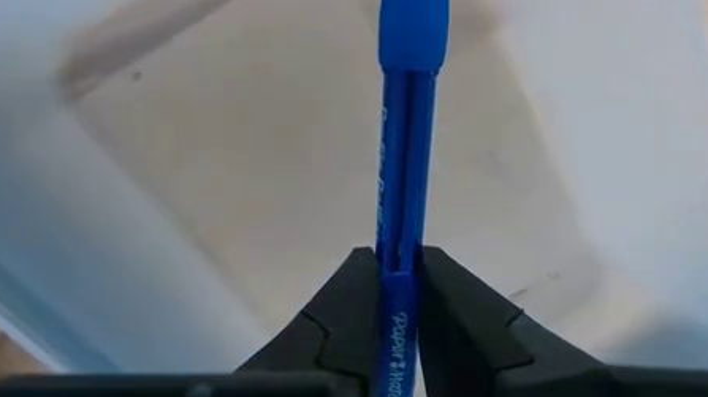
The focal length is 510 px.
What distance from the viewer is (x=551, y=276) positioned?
18.4 centimetres

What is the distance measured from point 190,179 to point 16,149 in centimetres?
4.4

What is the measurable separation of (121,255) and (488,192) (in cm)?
11.4

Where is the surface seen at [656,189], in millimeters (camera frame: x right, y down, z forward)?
(105, -3, 178)

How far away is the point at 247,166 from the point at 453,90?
0.208 feet

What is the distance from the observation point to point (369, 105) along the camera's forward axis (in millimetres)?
145

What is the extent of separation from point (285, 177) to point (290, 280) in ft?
0.12

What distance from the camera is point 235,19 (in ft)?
0.43

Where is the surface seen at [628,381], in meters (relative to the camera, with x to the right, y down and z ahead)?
(0.019, 0.013, 0.036)

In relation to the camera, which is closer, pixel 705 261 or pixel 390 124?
pixel 390 124

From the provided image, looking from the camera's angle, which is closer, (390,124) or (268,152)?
(390,124)

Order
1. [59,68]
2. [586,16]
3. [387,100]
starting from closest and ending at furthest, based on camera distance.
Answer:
[387,100]
[59,68]
[586,16]

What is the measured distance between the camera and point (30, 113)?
0.13 metres

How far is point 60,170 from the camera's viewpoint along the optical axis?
0.14 m

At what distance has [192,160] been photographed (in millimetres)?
142

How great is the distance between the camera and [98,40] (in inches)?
4.96

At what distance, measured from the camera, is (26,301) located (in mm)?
150
